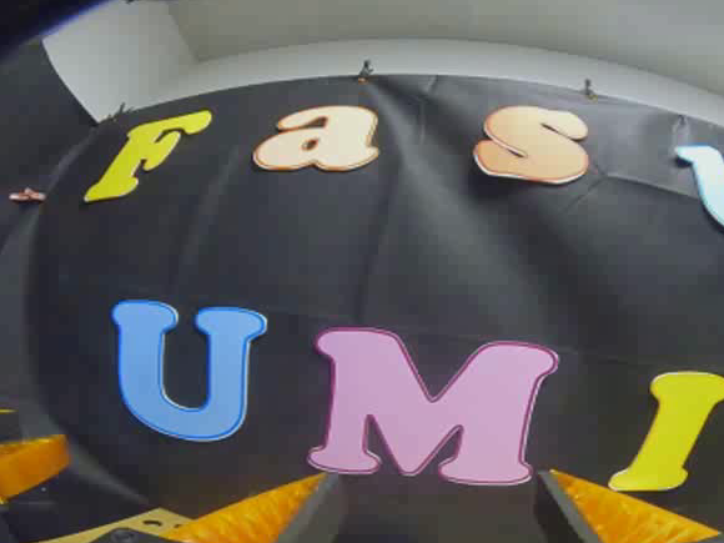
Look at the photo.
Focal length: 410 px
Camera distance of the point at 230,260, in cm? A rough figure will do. 69 centimetres
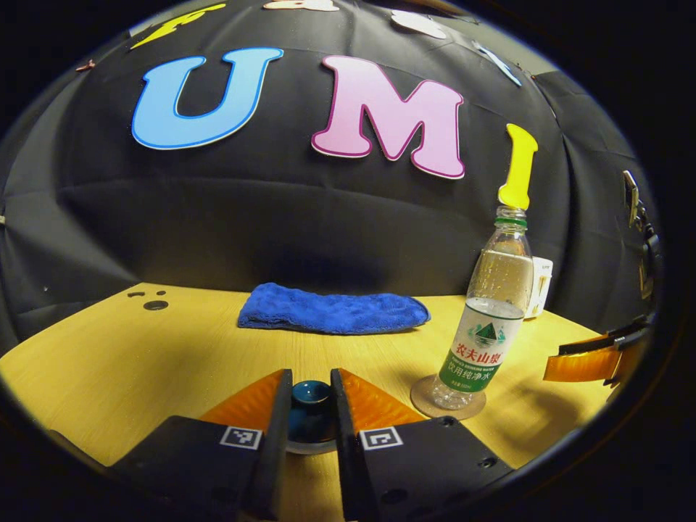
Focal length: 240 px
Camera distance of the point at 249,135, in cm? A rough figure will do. 34 centimetres
